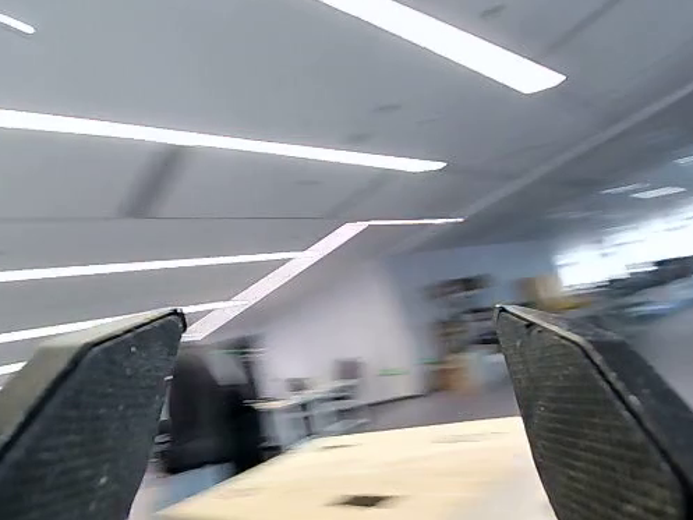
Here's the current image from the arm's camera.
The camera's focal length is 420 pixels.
- pixel column 575, row 377 depth from viewpoint (mm): 70
- d(pixel column 575, row 377, pixel column 601, row 481) (mm): 16
- pixel column 601, row 481 camera range (mm): 65
- pixel column 629, row 473 camera distance (mm): 60
